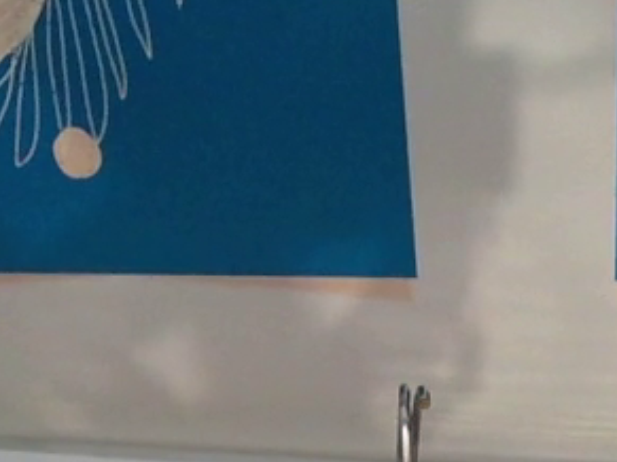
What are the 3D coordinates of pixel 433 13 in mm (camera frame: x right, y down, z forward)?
(72, -123, 476)

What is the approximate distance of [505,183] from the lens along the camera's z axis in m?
0.49

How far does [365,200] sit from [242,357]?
15.1 cm

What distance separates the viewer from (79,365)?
636mm

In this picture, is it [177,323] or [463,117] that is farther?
[177,323]

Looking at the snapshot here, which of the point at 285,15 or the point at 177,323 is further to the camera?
the point at 177,323

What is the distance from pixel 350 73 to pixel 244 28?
0.07m

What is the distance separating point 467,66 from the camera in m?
0.48

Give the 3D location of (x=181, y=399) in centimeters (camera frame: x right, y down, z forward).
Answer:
(-9.2, 12.4, 61.8)

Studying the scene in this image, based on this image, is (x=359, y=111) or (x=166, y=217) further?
(x=166, y=217)

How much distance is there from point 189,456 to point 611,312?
316mm

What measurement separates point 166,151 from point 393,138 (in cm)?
15.1

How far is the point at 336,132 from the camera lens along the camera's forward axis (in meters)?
0.52

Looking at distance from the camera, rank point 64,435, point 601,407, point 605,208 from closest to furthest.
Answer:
point 605,208
point 601,407
point 64,435

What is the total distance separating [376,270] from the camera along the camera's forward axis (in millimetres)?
537

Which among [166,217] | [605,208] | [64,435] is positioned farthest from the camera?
[64,435]

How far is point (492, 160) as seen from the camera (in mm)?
491

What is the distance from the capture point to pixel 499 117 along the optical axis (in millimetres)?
482

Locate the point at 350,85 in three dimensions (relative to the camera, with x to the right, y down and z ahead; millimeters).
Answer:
(26, -86, 504)

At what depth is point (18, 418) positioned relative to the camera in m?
0.67

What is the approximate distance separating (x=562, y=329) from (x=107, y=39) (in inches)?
13.37

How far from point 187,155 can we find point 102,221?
0.275ft

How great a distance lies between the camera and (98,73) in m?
0.55
